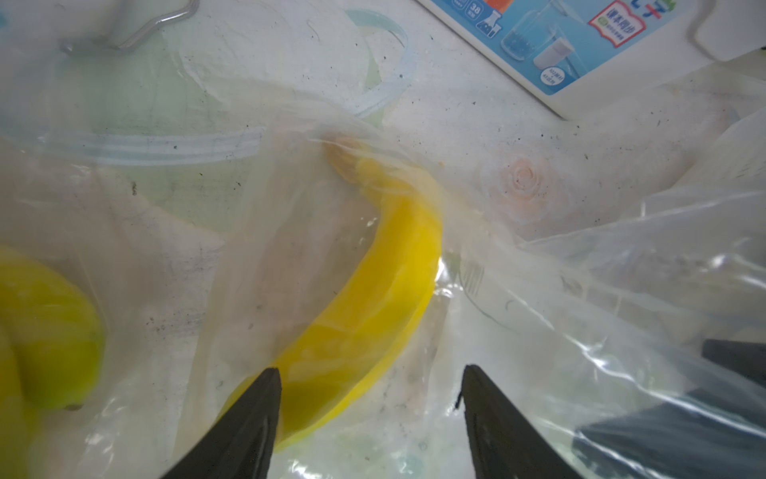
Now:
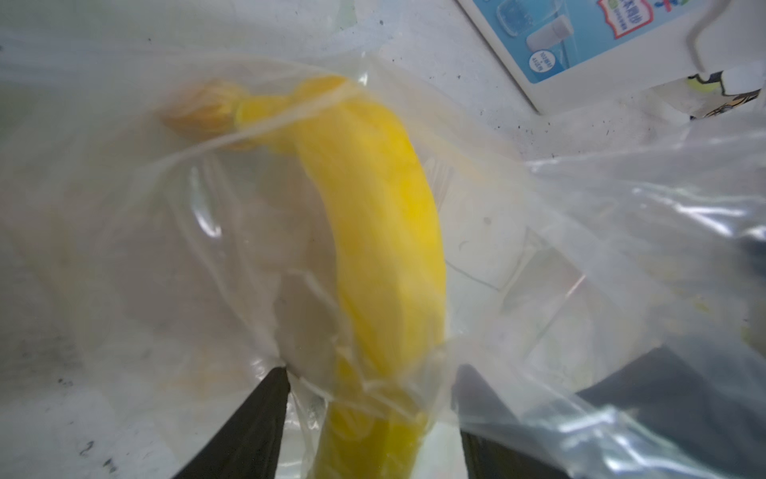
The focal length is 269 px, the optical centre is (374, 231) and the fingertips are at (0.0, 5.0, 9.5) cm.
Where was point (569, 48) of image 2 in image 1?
[574, 62]
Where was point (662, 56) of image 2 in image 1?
[667, 54]
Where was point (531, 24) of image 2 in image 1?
[534, 49]
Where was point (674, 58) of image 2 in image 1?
[681, 53]
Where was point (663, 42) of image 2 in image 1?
[664, 43]
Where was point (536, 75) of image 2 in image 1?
[550, 88]
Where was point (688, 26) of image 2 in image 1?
[683, 26]
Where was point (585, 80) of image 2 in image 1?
[599, 85]
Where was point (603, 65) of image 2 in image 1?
[611, 70]
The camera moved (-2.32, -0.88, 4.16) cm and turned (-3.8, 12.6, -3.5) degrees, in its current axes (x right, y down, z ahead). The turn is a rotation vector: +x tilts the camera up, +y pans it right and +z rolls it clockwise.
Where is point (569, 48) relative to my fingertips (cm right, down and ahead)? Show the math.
In image 1: (574, 62)
Lens distortion: small
Corrected for the turn = (574, 62) rotated by (3.8, -12.6, 3.5) degrees = (509, 70)
Shift in x = 509 - 569 = -60 px
Pixels from centre = 509 - 374 = 135 px
Depth = (focal length * move right - pixels from centre * move ahead) / shift = (269 * (-2.32) - 135 * 4.16) / (-60) = (-624.08 - 561.6) / (-60) = -1185.68 / (-60) = 19.8 cm
Right of the camera: about 14.4 cm
Down from the camera: about -12.6 cm
From the fingertips = (right, down, depth) - fingertips = (14.4, -12.6, 19.8) - (0.0, 5.0, 9.5) = (14.4, -17.6, 10.3) cm
Would closing now pinch that exact spot? no
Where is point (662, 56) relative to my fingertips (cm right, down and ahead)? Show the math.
In image 1: (667, 54)
Lens distortion: small
Corrected for the turn = (667, 54) rotated by (3.8, -12.6, 3.5) degrees = (578, 78)
Shift in x = 578 - 662 = -84 px
Pixels from centre = 578 - 374 = 204 px
Depth = (focal length * move right - pixels from centre * move ahead) / shift = (269 * (-2.32) - 204 * 4.16) / (-84) = (-624.08 - 848.64) / (-84) = -1472.72 / (-84) = 17.5 cm
Right of the camera: about 18.8 cm
Down from the camera: about -10.7 cm
From the fingertips = (right, down, depth) - fingertips = (18.8, -10.7, 17.5) - (0.0, 5.0, 9.5) = (18.8, -15.7, 8.0) cm
Would closing now pinch that exact spot? no
